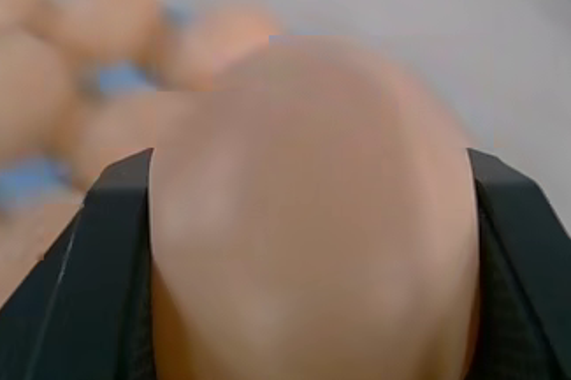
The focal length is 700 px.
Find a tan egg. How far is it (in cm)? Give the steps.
Location: (313, 194)
Endpoints: (153, 255), (477, 255)
Apparent size = 477 - 153 = 324 px
Physical size ≈ 3.2 cm
Distance from the camera = focal length × physical size / apparent size = 700 × 3.2 / 324 = 6.9 cm
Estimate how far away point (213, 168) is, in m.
0.071
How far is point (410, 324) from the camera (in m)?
0.064
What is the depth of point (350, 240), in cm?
6.5
